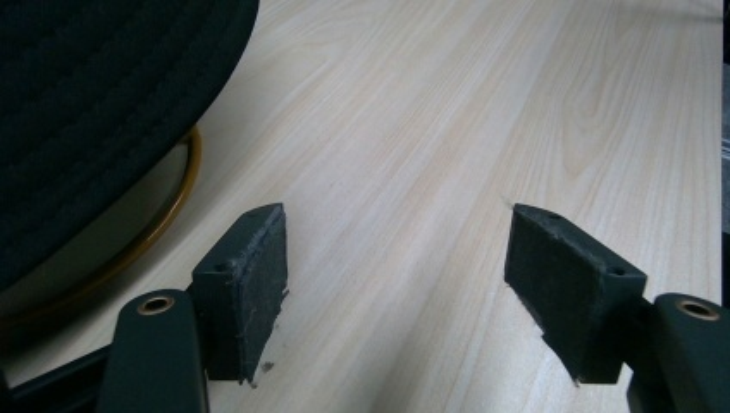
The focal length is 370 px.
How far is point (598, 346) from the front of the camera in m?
0.071

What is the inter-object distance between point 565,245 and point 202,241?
14.0cm

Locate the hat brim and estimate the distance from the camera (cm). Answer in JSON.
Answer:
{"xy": [93, 112], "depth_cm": 9.2}

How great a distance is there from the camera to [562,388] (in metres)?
0.130

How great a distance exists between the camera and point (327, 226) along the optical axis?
0.549 ft

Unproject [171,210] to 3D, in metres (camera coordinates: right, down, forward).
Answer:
(-0.086, 0.002, 0.165)

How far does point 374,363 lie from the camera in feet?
0.437

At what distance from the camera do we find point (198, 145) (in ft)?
0.620

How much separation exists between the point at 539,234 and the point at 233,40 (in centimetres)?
10.9

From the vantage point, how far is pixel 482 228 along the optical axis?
0.169m

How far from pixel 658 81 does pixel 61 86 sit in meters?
0.307

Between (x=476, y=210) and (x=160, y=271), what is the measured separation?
0.140 meters

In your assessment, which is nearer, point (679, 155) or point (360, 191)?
point (360, 191)

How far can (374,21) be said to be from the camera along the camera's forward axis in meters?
0.270

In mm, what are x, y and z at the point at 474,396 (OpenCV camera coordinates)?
(38, 66, 127)

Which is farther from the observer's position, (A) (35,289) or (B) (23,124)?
(A) (35,289)

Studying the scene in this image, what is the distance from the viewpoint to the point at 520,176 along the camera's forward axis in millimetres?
188

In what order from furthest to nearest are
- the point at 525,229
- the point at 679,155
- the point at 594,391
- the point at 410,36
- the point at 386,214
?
the point at 410,36 > the point at 679,155 > the point at 386,214 > the point at 594,391 > the point at 525,229
